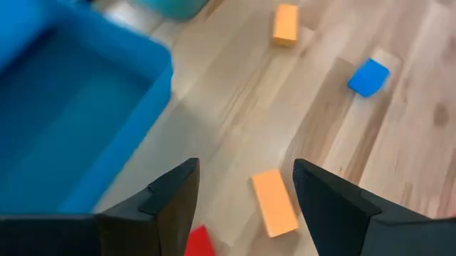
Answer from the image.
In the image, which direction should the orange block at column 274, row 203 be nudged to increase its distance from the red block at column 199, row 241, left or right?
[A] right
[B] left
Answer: [A] right
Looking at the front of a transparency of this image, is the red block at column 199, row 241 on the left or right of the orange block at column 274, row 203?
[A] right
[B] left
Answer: [B] left
